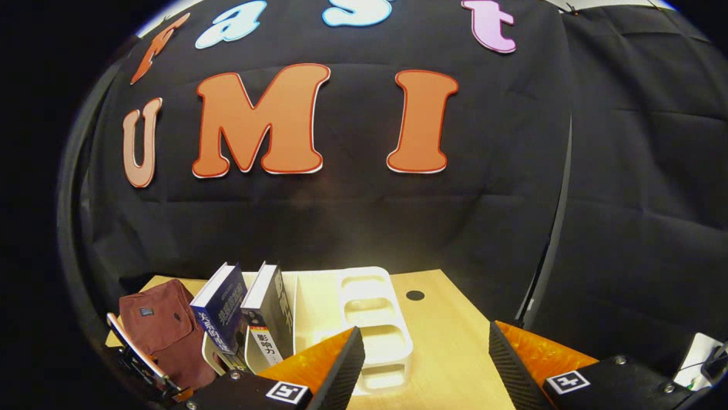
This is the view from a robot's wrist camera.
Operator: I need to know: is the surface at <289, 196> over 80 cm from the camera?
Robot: No.
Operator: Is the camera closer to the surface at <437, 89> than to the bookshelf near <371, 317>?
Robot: No.
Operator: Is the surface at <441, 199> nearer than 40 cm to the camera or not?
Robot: No.
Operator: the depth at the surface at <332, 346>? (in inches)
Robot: 4.6 in.
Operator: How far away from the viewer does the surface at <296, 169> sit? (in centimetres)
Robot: 57.8 cm.
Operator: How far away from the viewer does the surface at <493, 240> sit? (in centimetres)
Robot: 72.9 cm.
